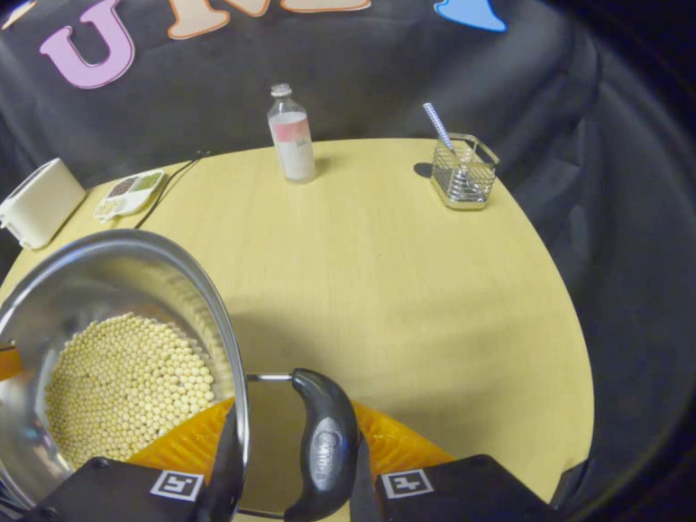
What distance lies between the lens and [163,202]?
46.6 centimetres

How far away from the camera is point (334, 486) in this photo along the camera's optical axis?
0.249 feet

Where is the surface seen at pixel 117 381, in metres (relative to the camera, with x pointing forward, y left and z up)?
(0.151, 0.172, -0.105)

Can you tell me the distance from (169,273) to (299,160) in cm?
35.0

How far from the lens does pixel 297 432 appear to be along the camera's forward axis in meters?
0.23

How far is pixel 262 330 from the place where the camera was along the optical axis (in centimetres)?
30.2

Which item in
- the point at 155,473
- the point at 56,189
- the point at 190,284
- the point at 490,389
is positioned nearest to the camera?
the point at 155,473

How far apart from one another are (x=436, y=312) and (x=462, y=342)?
50 millimetres

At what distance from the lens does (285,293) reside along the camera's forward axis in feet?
1.10

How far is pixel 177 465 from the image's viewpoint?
0.191 feet

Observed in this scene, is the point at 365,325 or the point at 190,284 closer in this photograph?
the point at 190,284

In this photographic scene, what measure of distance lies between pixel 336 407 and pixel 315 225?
1.096ft

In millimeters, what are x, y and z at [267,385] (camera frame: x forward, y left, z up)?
(256, 76, -141)

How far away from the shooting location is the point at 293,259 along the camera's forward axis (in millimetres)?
372

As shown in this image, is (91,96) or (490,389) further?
(91,96)

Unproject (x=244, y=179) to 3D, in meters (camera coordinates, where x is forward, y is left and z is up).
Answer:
(0.500, 0.186, 0.177)

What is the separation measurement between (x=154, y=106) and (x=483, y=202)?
692 mm

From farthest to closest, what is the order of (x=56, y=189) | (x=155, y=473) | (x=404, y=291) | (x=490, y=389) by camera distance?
1. (x=56, y=189)
2. (x=404, y=291)
3. (x=490, y=389)
4. (x=155, y=473)

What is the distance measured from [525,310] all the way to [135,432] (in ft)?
1.42

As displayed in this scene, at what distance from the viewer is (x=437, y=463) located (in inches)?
2.90

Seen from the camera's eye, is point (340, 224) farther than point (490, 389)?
Yes

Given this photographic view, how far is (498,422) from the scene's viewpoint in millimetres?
234

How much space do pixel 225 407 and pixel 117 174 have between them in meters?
0.81
